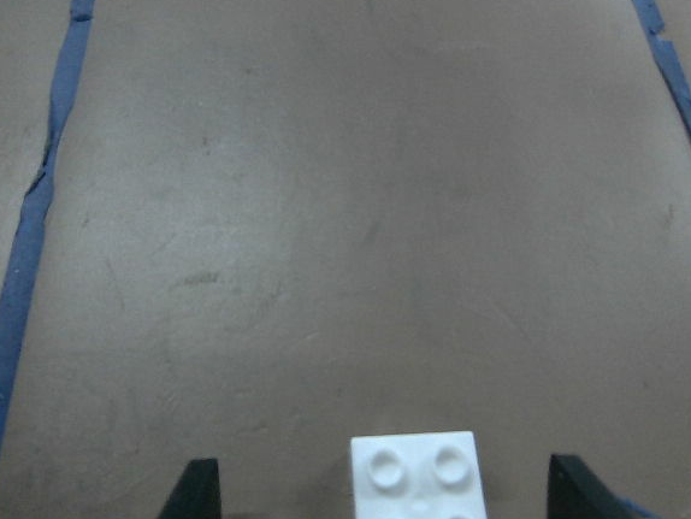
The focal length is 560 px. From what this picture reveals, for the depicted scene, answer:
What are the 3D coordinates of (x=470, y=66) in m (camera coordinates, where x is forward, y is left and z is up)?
(0.227, -0.050, 0.077)

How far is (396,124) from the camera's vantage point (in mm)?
213

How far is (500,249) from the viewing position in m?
0.191

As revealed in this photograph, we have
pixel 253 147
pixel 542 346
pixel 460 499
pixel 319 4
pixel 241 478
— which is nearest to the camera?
pixel 460 499

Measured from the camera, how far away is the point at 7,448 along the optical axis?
0.515ft

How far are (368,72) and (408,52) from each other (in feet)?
0.066

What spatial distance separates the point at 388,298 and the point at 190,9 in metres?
0.153

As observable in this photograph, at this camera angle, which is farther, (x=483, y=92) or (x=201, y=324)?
(x=483, y=92)

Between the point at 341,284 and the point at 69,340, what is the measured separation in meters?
0.087

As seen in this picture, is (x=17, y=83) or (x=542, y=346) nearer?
(x=542, y=346)

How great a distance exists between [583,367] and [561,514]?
5.1 centimetres

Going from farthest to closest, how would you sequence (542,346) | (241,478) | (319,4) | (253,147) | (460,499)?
(319,4) → (253,147) → (542,346) → (241,478) → (460,499)

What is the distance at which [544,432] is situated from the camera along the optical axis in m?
0.164

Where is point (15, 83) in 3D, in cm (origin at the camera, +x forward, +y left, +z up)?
(21.7, 12.9, 6.8)

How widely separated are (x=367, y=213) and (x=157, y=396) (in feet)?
0.297

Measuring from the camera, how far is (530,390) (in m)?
0.169

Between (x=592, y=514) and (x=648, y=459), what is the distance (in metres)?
0.055

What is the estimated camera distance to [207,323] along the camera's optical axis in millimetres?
176

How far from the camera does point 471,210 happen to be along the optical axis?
197 mm

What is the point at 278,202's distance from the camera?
0.645ft

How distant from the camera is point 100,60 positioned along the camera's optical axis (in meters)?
0.224

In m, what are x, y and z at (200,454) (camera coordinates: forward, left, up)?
(0.158, 0.041, -0.056)

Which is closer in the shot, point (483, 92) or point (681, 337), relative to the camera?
point (681, 337)
